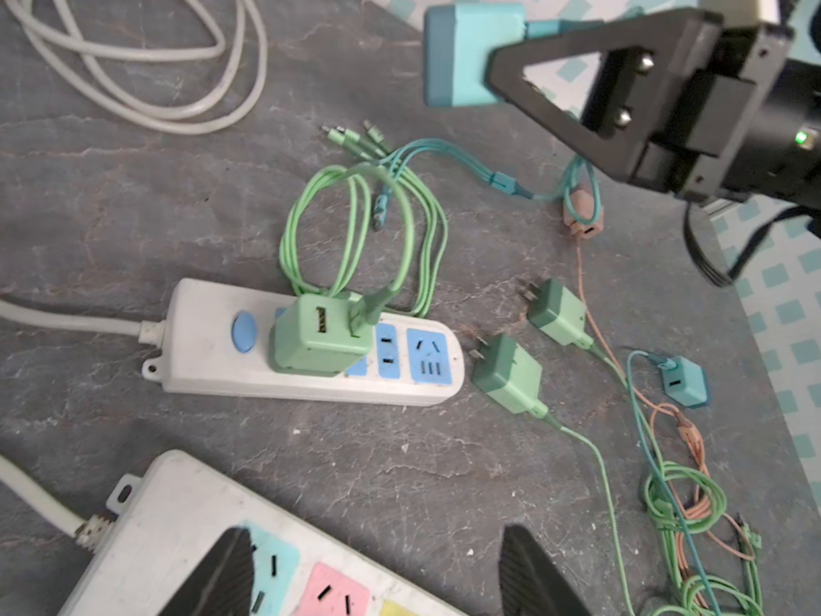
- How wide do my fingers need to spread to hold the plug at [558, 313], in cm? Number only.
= 4.4
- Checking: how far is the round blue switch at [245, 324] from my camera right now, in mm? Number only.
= 242
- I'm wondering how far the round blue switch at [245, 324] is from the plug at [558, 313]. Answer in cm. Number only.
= 28.0
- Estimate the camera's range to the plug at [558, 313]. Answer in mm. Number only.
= 398
